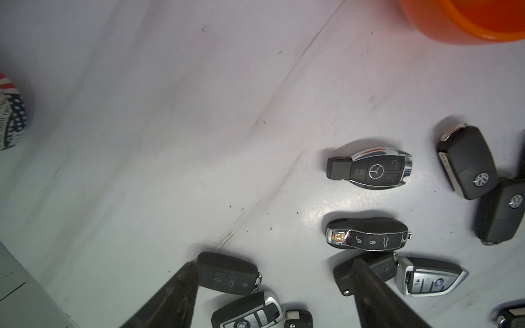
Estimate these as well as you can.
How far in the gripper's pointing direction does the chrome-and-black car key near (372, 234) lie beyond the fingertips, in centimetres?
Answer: Approximately 6.4 cm.
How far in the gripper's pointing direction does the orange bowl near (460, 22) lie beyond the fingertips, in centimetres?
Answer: Approximately 5.0 cm.
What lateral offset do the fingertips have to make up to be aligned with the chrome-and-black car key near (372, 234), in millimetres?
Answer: Looks like 96 mm right.
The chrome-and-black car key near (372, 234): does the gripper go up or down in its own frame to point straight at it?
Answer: You'd move down.
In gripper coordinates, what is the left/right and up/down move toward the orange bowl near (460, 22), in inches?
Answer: It's 3.8 in right and 4.2 in up in the gripper's frame.
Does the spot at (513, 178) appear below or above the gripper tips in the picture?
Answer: The spot at (513, 178) appears above the gripper tips in the picture.
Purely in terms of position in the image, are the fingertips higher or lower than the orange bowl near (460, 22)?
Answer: In the image, the fingertips appear lower than the orange bowl near (460, 22).
